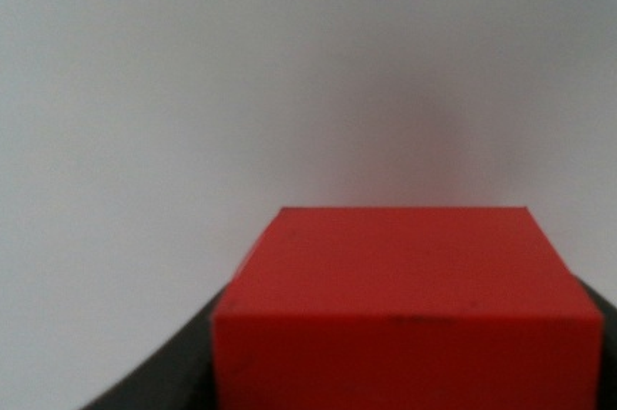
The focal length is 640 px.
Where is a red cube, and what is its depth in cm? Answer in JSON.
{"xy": [408, 319], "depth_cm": 8.9}
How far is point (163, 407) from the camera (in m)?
0.080
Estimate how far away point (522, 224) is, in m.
0.130
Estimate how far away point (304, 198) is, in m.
0.158
